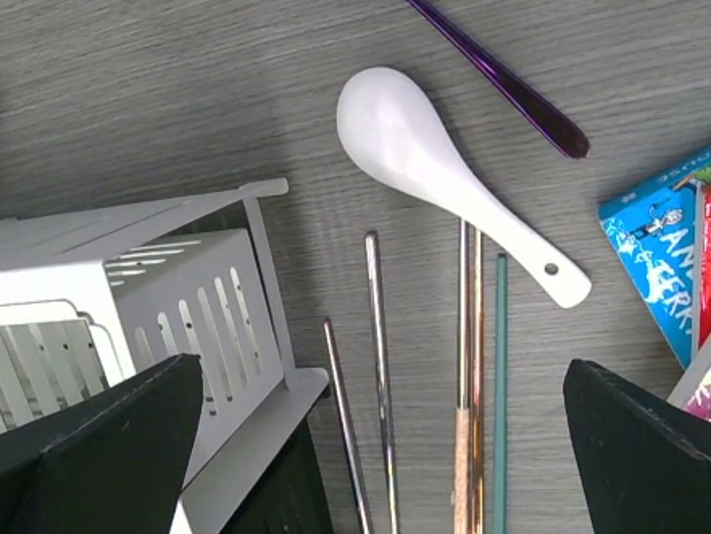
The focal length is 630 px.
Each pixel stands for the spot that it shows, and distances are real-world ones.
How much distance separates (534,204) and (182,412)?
18.4 centimetres

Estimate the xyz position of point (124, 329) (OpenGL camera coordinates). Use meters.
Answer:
(-0.069, -0.019, -0.194)

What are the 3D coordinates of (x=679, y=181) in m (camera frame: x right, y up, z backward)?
(0.120, 0.032, -0.228)

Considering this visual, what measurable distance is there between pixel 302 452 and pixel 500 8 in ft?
0.747

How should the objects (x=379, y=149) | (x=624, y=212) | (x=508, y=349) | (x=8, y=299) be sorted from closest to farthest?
(x=8, y=299)
(x=624, y=212)
(x=379, y=149)
(x=508, y=349)

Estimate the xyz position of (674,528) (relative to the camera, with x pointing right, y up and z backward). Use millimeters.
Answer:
(47, -38, -88)

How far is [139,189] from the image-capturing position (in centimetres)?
33.1

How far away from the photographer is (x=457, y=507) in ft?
1.059

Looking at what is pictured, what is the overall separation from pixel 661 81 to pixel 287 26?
15.7cm

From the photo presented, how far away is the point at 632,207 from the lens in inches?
9.26

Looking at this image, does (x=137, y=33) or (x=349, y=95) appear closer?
(x=349, y=95)

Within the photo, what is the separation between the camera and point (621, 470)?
0.109 meters

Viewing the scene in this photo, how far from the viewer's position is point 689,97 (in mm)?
238

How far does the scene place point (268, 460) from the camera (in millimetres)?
264

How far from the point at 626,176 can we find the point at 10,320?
0.232 metres

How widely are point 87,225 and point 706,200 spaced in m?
0.239

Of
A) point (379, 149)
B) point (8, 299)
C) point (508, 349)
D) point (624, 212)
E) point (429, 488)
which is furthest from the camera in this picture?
point (429, 488)

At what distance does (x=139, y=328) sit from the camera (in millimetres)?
211

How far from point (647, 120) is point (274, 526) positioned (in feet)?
0.776

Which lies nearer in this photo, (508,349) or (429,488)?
(508,349)

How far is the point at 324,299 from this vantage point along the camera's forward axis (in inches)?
12.45

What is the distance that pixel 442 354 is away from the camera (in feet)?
1.001

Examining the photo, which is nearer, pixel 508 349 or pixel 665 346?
pixel 665 346
